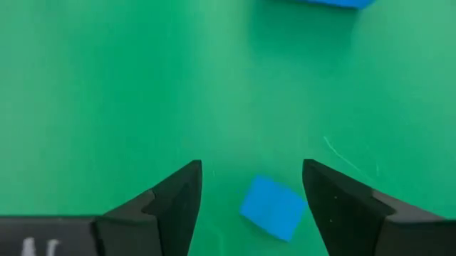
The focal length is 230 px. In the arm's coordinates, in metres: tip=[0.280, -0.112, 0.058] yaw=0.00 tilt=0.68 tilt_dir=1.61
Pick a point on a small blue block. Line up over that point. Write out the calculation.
Small blue block: at (271, 208)
Spot straight below the gripper: (245, 181)
Error right in the picture ≈ 0.018 m
Error up in the picture ≈ -0.020 m
Picture right, in the arm's axes = (cos(yaw), sin(yaw)) = (cos(0.00), sin(0.00)) = (1.000, 0.000)
Picture up, in the arm's axes = (-sin(yaw), cos(yaw)) = (0.000, 1.000)
Move = error right × picture right + error up × picture up = 0.018 × (1.000, 0.000) + (-0.020) × (0.000, 1.000) = (0.018, -0.020) m
Goal = tip + move = (0.280, -0.112) + (0.018, -0.020) = (0.298, -0.132) m
Length of the move = √(0.018² + (-0.020)²) = 0.027 m
Lined up before the move (within 0.02 m)? 0.027 ≥ 0.02, so no
